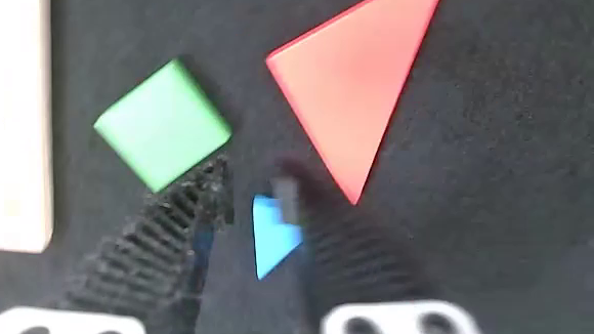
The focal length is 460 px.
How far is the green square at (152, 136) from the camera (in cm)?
17.2
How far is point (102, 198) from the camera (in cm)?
18.9
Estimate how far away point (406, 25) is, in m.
0.17
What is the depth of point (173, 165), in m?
0.17
